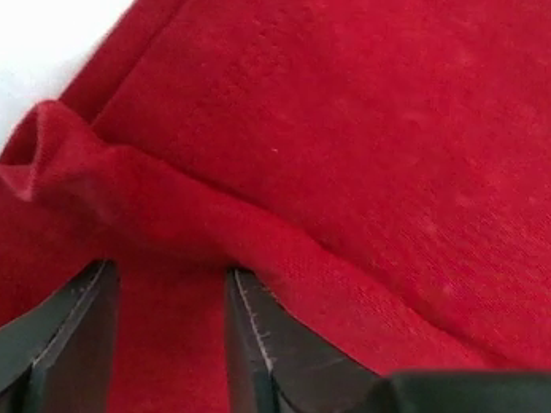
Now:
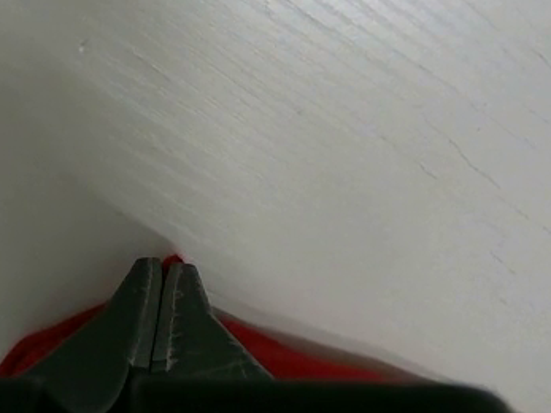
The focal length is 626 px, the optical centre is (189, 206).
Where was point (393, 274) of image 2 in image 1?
out of view
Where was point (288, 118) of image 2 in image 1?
out of view
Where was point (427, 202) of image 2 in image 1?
out of view
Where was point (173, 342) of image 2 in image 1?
on the gripper
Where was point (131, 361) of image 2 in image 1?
on the gripper
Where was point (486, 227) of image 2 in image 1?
out of view
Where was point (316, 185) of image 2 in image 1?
out of view
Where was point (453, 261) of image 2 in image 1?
out of view
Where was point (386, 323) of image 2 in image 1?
out of view
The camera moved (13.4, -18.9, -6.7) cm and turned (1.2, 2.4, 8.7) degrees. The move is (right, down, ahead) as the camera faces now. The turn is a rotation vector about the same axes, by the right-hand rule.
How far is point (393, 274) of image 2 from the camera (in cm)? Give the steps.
Same point in image 1: out of view, so can't triangulate
Estimated depth ≈ 16.5 cm
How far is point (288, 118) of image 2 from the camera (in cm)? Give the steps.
Same point in image 1: out of view, so can't triangulate
Estimated depth ≈ 14.4 cm
